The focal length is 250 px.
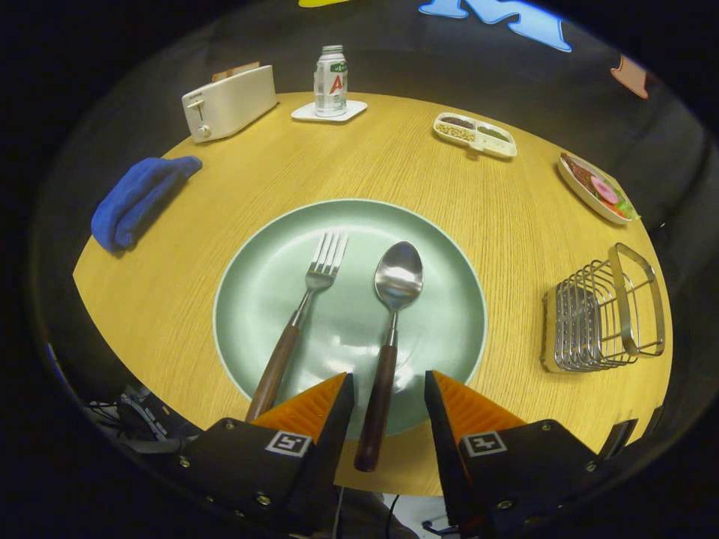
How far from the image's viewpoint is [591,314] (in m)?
0.138

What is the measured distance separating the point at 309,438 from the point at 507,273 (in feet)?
0.743

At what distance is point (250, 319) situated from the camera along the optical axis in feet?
0.576

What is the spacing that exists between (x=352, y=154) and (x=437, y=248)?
21.0 cm

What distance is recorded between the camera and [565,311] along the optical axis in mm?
162

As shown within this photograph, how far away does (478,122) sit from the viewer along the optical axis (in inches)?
14.77

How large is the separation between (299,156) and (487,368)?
365 millimetres

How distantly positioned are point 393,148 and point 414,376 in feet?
1.107

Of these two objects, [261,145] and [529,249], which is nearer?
[529,249]

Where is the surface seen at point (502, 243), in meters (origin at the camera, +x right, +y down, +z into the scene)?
(0.151, -0.034, 0.229)

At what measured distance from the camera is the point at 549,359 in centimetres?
15.3

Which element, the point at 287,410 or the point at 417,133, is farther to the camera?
the point at 417,133

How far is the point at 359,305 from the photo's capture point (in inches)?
7.46

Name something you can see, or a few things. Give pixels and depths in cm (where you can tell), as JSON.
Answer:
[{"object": "spoon", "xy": [390, 329], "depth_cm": 17.2}, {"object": "fork", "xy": [291, 330], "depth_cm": 16.2}, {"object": "wire cutlery holder", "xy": [602, 311]}, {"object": "green plate", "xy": [449, 262], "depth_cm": 20.0}]

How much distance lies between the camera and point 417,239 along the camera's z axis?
216mm

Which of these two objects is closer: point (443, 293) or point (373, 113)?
point (443, 293)

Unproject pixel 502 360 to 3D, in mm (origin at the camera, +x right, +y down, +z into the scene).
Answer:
(113, 85, 162)

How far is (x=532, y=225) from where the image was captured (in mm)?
246
